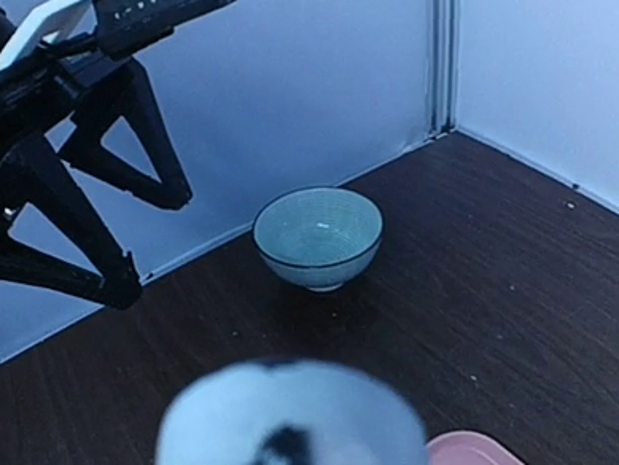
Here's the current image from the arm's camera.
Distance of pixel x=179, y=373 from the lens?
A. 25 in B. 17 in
B
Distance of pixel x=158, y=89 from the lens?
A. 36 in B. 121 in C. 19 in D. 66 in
C
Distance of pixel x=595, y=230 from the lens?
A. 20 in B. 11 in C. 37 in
A
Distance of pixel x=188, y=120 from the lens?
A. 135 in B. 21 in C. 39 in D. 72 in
B
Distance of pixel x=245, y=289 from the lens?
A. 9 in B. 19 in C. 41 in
B
